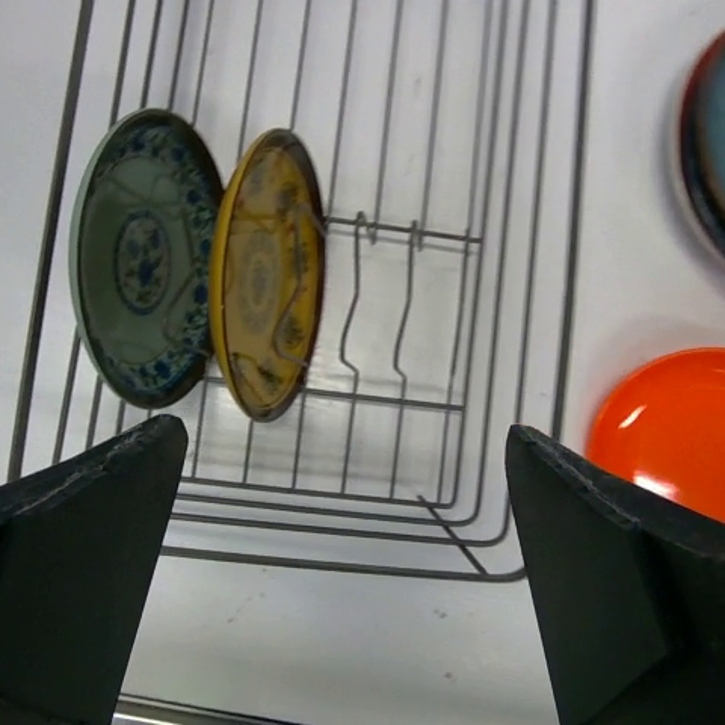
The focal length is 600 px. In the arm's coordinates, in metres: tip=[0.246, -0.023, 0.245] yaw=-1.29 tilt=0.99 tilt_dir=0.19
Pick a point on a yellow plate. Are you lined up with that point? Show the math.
Yellow plate: pixel (269, 240)
Going straight down, the gripper lands at: (307, 431)
Error right in the image ≈ -0.024 m
Error up in the image ≈ 0.103 m
Image right, in the arm's axes = (cos(yaw), sin(yaw)) = (cos(-1.29), sin(-1.29)) = (0.277, -0.961)
Image up, in the arm's axes = (-sin(yaw), cos(yaw)) = (0.961, 0.277)
Move = error right × image right + error up × image up = -0.024 × (0.277, -0.961) + 0.103 × (0.961, 0.277) = (0.092, 0.052) m
Goal = tip + move = (0.246, -0.023) + (0.092, 0.052) = (0.338, 0.029) m
Length of the move = √(0.092² + 0.052²) = 0.106 m
Lined up (within 0.02 m)? 0.106 ≥ 0.02, so no
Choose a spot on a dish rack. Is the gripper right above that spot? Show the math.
Dish rack: pixel (376, 476)
Going straight down, the gripper lands at: (307, 431)
Error right in the image ≈ 0.045 m
Error up in the image ≈ -0.029 m
Image right, in the arm's axes = (cos(yaw), sin(yaw)) = (cos(-1.29), sin(-1.29)) = (0.277, -0.961)
Image up, in the arm's axes = (-sin(yaw), cos(yaw)) = (0.961, 0.277)
Move = error right × image right + error up × image up = 0.045 × (0.277, -0.961) + (-0.029) × (0.961, 0.277) = (-0.015, -0.051) m
Goal = tip + move = (0.246, -0.023) + (-0.015, -0.051) = (0.231, -0.074) m
Length of the move = √((-0.015)² + (-0.051)²) = 0.053 m
Lined up (within 0.02 m)? 0.053 ≥ 0.02, so no
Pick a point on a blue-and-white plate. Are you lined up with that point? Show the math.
Blue-and-white plate: pixel (148, 197)
Going straight down, the gripper lands at: (307, 431)
Error right in the image ≈ -0.087 m
Error up in the image ≈ 0.119 m
Image right, in the arm's axes = (cos(yaw), sin(yaw)) = (cos(-1.29), sin(-1.29)) = (0.277, -0.961)
Image up, in the arm's axes = (-sin(yaw), cos(yaw)) = (0.961, 0.277)
Move = error right × image right + error up × image up = -0.087 × (0.277, -0.961) + 0.119 × (0.961, 0.277) = (0.090, 0.117) m
Goal = tip + move = (0.246, -0.023) + (0.090, 0.117) = (0.336, 0.094) m
Length of the move = √(0.090² + 0.117²) = 0.148 m
Lined up (within 0.02 m)? 0.148 ≥ 0.02, so no
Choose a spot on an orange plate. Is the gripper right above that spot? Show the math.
Orange plate: pixel (713, 429)
Going straight down, the gripper lands at: (307, 431)
Error right in the image ≈ 0.282 m
Error up in the image ≈ 0.003 m
Image right, in the arm's axes = (cos(yaw), sin(yaw)) = (cos(-1.29), sin(-1.29)) = (0.277, -0.961)
Image up, in the arm's axes = (-sin(yaw), cos(yaw)) = (0.961, 0.277)
Move = error right × image right + error up × image up = 0.282 × (0.277, -0.961) + 0.003 × (0.961, 0.277) = (0.081, -0.270) m
Goal = tip + move = (0.246, -0.023) + (0.081, -0.270) = (0.327, -0.293) m
Length of the move = √(0.081² + (-0.270)²) = 0.282 m
Lined up (within 0.02 m)? 0.282 ≥ 0.02, so no
